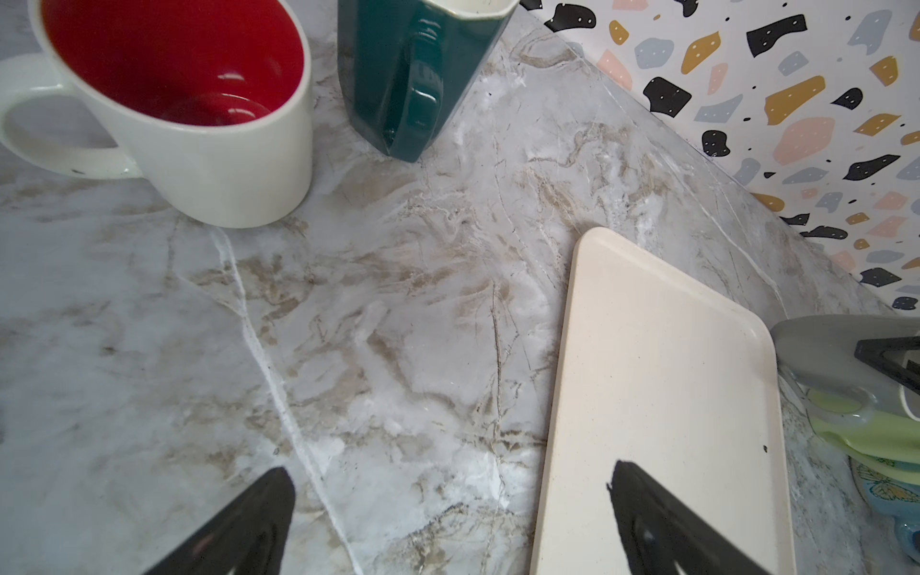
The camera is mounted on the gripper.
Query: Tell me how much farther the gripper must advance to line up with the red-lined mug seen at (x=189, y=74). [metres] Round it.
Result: approx. 0.13 m
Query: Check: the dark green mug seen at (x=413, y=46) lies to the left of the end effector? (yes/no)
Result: yes
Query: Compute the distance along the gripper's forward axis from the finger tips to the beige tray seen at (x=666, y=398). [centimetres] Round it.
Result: approx. 15 cm
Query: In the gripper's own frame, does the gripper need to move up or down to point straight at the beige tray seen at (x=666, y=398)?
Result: down
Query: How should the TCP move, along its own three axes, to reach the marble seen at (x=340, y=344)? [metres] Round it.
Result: left by 0.07 m, then down by 0.02 m, then forward by 0.10 m
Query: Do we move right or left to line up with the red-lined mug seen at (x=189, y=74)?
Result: left
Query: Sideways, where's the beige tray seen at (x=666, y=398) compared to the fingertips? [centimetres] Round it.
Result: right by 18 cm
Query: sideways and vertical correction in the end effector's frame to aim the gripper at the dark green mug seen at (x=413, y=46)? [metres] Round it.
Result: left by 0.02 m, then up by 0.12 m
